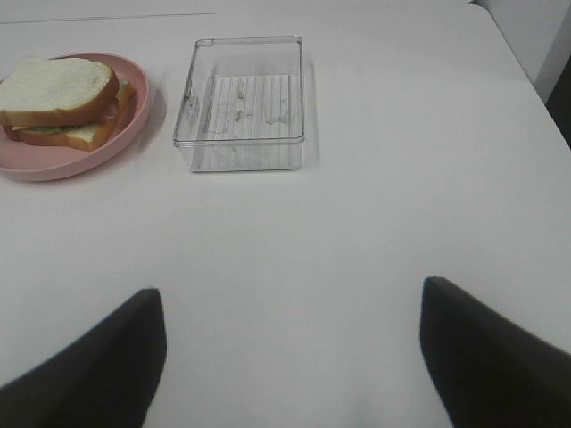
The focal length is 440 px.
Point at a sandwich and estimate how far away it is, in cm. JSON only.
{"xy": [66, 102], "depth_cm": 47.7}
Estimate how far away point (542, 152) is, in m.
0.473
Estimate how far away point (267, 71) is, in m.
0.584
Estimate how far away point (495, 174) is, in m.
0.457
